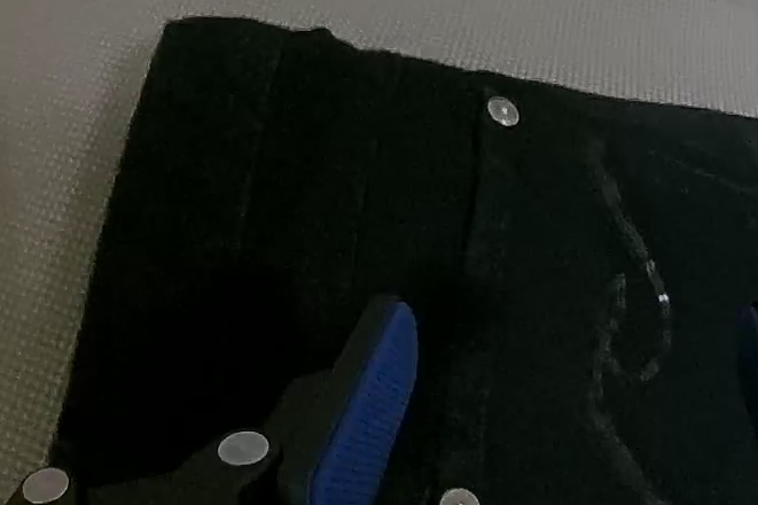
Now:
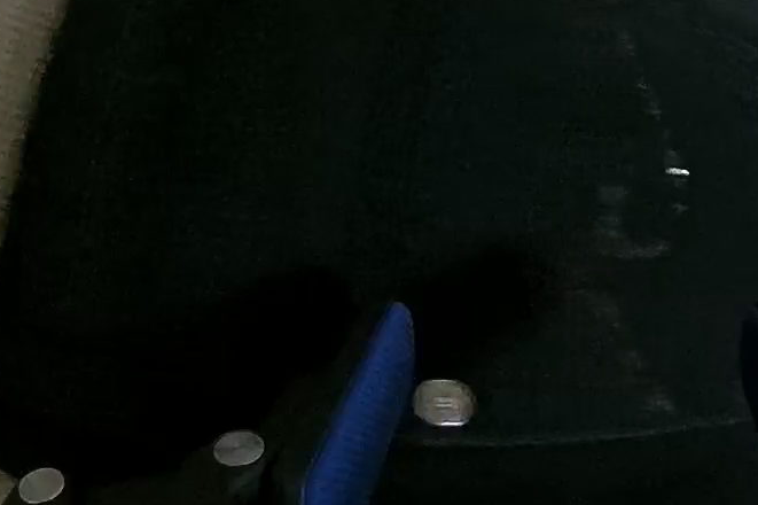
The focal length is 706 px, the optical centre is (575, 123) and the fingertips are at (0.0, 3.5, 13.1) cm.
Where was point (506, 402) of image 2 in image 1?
out of view
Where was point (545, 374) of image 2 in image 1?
[545, 481]
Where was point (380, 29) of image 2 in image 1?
[389, 191]
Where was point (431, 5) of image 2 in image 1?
[433, 167]
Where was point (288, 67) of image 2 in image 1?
[312, 228]
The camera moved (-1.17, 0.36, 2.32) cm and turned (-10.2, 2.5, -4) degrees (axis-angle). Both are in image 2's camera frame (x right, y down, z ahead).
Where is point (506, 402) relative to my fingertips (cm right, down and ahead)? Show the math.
Same point in image 1: out of view, so can't triangulate
Depth by eye ≈ 14.7 cm
Right of the camera ≈ -1.5 cm
Down from the camera ≈ 6.2 cm
From the fingertips = (right, down, depth) - fingertips = (-1.5, 6.2, 14.7) - (0.0, 3.5, 13.1) = (-1.5, 2.7, 1.6) cm
Between the fingers? no
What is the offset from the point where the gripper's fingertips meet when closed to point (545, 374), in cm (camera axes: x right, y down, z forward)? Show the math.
Same point in image 1: (545, 481)
Lens distortion: too large to triangulate
Depth by eye ≈ 15.4 cm
Right of the camera ≈ -0.7 cm
Down from the camera ≈ 5.7 cm
From the fingertips = (right, down, depth) - fingertips = (-0.7, 5.7, 15.4) - (0.0, 3.5, 13.1) = (-0.7, 2.2, 2.3) cm
Between the fingers? no
